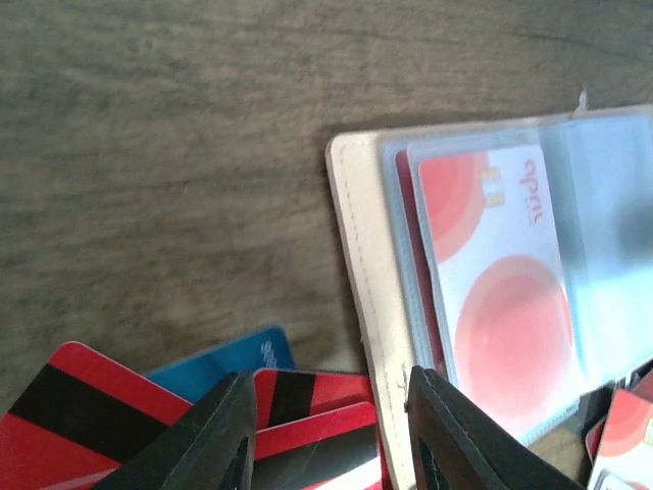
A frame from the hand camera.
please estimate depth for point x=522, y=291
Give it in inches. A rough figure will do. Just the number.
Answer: 5
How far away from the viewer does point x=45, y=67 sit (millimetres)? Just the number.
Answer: 83
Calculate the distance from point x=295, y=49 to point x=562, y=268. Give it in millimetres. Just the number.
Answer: 109
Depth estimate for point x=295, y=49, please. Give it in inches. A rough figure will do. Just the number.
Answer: 4
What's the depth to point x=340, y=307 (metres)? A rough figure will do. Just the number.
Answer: 0.11
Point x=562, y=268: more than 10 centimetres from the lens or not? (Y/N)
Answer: Y
